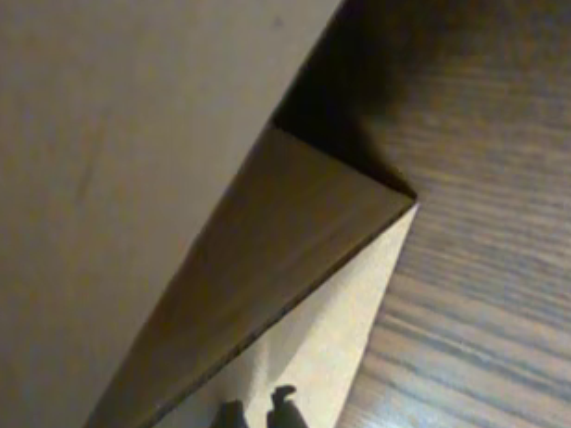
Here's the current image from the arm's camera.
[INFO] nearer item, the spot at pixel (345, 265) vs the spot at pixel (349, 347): The spot at pixel (345, 265).
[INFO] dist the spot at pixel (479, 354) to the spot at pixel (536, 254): 3.1 centimeters.
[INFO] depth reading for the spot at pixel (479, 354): 13.5 centimeters.
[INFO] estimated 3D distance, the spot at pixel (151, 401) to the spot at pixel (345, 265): 4.6 centimeters.
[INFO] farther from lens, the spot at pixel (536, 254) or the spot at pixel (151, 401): The spot at pixel (536, 254).
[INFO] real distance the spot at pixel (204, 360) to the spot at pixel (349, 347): 6.3 centimeters.
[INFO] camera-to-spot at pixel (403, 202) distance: 12.6 centimeters.
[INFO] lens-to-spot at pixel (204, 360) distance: 8.5 centimeters.
